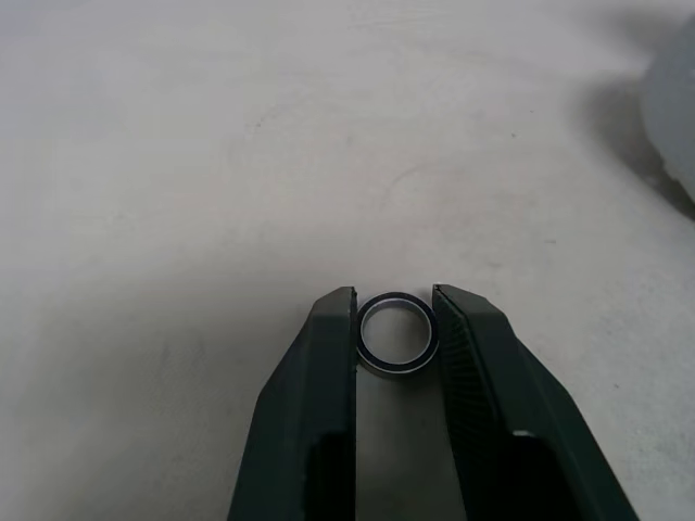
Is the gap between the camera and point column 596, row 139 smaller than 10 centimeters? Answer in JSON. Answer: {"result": false}
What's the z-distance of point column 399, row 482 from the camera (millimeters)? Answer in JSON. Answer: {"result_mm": 78}
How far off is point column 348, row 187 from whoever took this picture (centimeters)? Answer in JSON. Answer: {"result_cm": 12.8}
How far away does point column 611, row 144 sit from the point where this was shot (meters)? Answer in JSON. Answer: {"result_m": 0.145}
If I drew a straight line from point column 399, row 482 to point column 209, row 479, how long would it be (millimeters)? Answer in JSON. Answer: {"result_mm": 35}
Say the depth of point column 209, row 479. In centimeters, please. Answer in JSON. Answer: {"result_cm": 7.9}
